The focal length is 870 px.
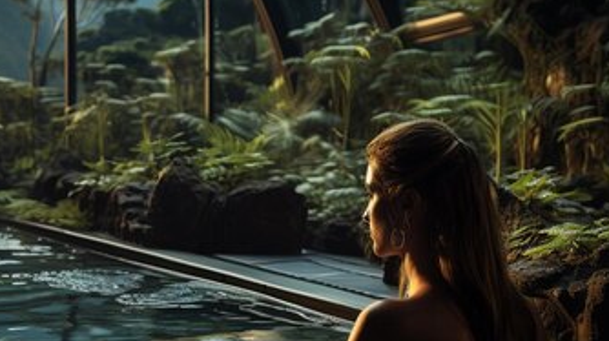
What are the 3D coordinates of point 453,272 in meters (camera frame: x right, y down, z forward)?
(0.41, 0.28, 2.46)

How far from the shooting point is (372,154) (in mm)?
2454

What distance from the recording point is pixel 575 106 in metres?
8.80

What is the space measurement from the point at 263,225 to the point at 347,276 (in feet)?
5.65

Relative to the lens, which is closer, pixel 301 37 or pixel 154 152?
pixel 154 152

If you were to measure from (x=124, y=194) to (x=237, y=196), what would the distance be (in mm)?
1739

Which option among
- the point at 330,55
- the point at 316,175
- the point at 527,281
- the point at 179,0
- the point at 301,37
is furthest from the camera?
the point at 179,0

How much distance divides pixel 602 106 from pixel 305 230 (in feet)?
9.87

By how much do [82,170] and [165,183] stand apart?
4.68 metres

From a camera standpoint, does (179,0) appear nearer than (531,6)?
No

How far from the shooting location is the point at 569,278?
4568 millimetres

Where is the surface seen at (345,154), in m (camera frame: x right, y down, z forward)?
(0.50, -0.20, 11.03)

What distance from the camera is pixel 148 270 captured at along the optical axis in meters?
7.55

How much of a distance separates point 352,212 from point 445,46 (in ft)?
18.2

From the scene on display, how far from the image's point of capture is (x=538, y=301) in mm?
4524

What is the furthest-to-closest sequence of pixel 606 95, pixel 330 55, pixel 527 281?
pixel 330 55, pixel 606 95, pixel 527 281

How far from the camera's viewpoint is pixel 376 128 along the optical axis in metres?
12.3

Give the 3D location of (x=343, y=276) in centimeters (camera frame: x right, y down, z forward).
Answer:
(30, 82, 683)

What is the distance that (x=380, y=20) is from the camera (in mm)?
14819

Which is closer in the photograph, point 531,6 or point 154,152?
point 531,6

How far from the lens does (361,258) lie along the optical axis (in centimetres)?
822

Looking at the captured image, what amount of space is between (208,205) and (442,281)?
20.3 ft

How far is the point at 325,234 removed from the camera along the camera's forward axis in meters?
8.80
